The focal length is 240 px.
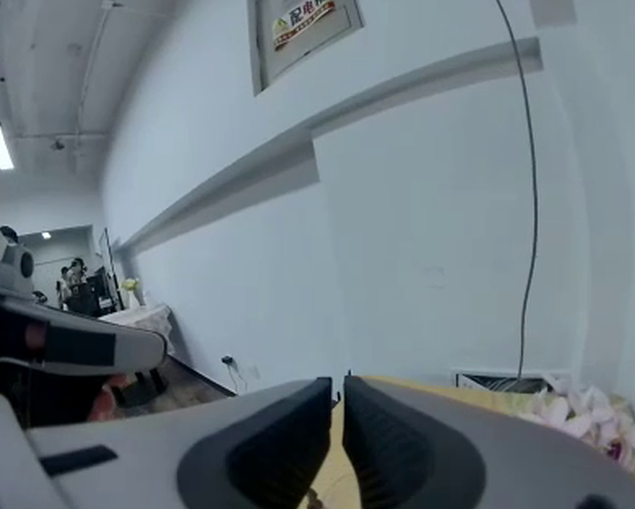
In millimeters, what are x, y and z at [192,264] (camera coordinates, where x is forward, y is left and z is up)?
(1629, 873, -67)

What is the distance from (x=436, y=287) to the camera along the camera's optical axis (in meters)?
0.598

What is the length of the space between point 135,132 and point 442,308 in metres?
2.577

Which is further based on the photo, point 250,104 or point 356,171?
point 250,104

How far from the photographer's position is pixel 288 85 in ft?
2.310

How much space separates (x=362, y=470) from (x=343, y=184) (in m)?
0.698

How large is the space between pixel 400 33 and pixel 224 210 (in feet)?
3.626

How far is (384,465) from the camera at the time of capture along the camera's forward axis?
68mm

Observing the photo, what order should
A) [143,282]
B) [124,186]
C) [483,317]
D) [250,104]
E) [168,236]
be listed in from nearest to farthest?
[483,317] → [250,104] → [168,236] → [124,186] → [143,282]

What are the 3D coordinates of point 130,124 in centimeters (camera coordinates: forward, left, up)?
(188.2, 177.9, 121.8)

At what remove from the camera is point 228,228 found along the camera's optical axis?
1277 mm

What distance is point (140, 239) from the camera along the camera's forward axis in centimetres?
237.7

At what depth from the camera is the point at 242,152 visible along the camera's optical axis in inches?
34.94

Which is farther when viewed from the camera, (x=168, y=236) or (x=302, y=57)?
(x=168, y=236)

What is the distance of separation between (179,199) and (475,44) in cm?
147.6

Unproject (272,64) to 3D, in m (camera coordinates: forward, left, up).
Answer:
(0.803, 0.184, 0.725)

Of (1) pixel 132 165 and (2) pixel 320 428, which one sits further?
(1) pixel 132 165

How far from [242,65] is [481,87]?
0.881 metres

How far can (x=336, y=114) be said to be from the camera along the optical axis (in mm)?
670

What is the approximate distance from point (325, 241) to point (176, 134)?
1.141 m

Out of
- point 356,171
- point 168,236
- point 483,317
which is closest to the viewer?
point 483,317

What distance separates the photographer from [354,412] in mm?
93

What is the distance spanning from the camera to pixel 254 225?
1.143m
